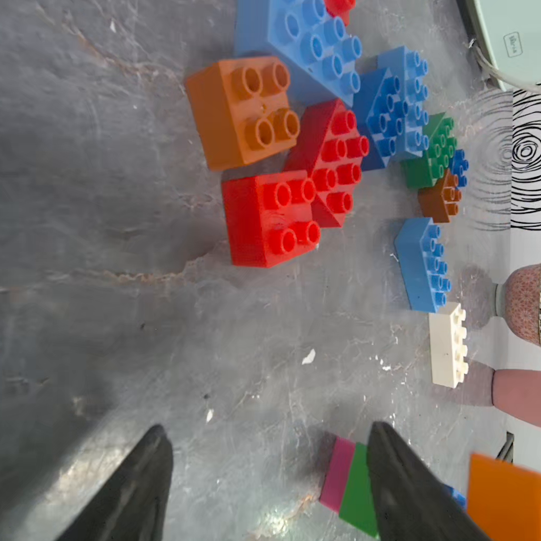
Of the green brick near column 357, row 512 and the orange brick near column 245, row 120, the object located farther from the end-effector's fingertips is the green brick.
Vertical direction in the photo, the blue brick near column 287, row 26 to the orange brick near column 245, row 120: down.
